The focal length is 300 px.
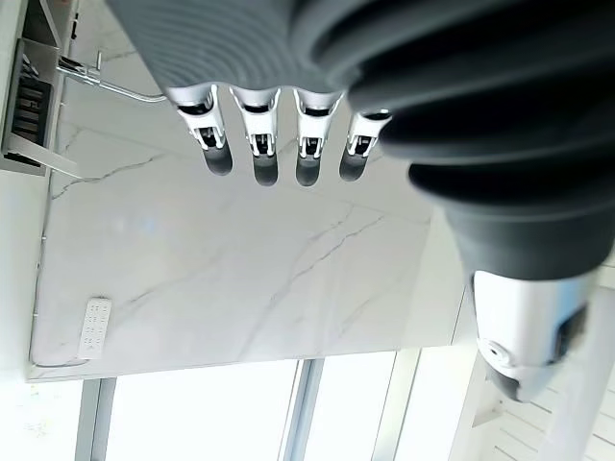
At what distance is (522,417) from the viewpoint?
5.255 ft

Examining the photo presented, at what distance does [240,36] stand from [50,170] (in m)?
0.805

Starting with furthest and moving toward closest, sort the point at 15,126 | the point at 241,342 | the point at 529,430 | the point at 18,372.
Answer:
the point at 529,430, the point at 241,342, the point at 18,372, the point at 15,126

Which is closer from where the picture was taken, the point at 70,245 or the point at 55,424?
the point at 70,245

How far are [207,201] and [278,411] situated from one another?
2.839ft

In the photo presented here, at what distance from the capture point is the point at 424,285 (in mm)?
1306

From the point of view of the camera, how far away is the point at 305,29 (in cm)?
6.2

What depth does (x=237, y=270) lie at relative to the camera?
0.893 m

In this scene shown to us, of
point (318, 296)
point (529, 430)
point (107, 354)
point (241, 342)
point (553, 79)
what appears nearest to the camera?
point (553, 79)

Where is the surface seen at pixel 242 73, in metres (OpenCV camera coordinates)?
(-0.018, -0.045, 0.078)

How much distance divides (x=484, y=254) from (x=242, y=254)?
841 millimetres

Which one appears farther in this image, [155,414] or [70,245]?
[155,414]

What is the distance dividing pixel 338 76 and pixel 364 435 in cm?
170.9

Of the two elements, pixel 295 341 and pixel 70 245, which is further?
pixel 295 341

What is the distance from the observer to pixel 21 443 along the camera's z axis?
0.705m

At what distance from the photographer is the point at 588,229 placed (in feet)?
0.259

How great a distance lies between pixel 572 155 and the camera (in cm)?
6.3

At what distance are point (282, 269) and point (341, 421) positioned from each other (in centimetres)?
85.5

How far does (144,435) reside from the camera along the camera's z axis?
36.73 inches

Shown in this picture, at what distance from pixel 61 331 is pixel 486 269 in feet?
2.943

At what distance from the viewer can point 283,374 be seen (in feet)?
3.839

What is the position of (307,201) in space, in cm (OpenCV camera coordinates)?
(-1.9, -15.0, 97.5)

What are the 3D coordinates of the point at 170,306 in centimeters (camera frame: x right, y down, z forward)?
(-38.6, 16.1, 81.4)
